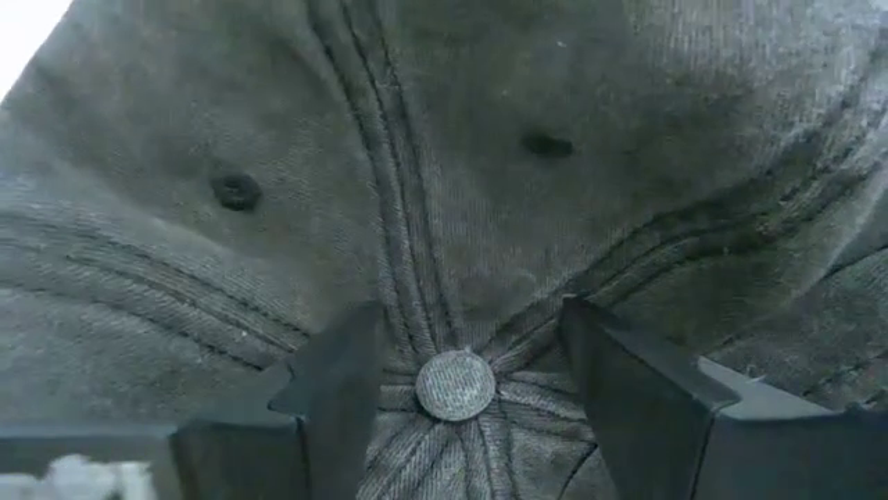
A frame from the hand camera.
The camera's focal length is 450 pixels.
(1) Would you say the end effector should go up or down, in its camera view, to point directly at the grey cloth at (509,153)?
Solution: Up.
(2) Along the line the hand is pointing, how far ahead of the fingertips does the grey cloth lie? Roughly is fine.
Solution: Around 1 cm.
